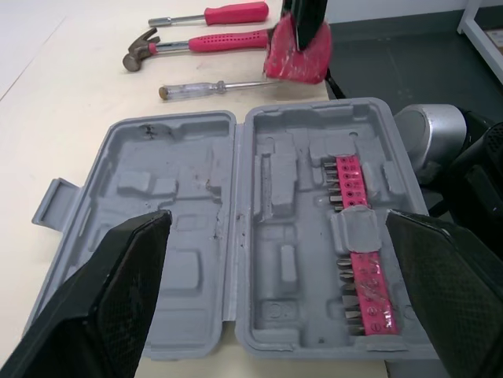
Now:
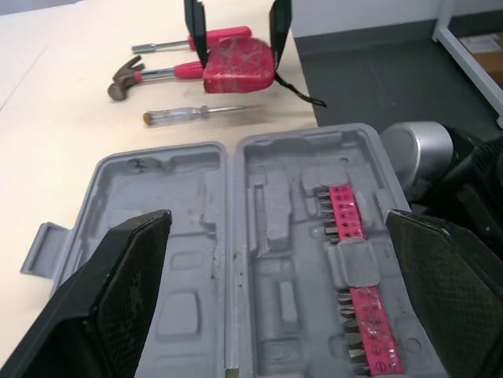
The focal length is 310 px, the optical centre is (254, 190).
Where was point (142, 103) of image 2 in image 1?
[156, 75]
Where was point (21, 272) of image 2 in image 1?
[33, 221]
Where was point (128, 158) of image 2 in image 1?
[139, 124]
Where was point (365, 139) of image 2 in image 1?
[377, 114]
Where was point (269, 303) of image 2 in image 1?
[269, 265]
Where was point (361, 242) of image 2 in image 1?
[364, 211]
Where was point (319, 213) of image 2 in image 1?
[325, 182]
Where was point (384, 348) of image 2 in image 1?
[381, 310]
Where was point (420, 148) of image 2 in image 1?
[432, 130]
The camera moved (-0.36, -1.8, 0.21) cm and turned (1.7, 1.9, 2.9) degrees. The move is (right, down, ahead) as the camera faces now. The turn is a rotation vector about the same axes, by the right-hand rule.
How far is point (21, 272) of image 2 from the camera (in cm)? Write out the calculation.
In image 1: (33, 221)
Lens distortion: small
With the camera's turn undone = (33, 221) rotated by (-1.7, -1.9, -2.9) degrees = (18, 243)
Shift in y = 243 - 272 = -29 px
Pixels from centre = 243 - 190 = 53 px
Depth = (focal length * move down - pixels from centre * move ahead) / shift = (310 * (-1.8) - 53 * 0.21) / (-29) = (-558 - 11.13) / (-29) = -569.13 / (-29) = 19.6 cm
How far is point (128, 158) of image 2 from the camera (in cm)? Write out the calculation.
In image 1: (139, 124)
Lens distortion: small
With the camera's turn undone = (139, 124) rotated by (-1.7, -1.9, -2.9) degrees = (125, 139)
Shift in y = 139 - 158 = -19 px
Pixels from centre = 139 - 190 = -51 px
Depth = (focal length * move down - pixels from centre * move ahead) / shift = (310 * (-1.8) - (-51) * 0.21) / (-19) = (-558 - (-10.71)) / (-19) = -547.29 / (-19) = 28.8 cm
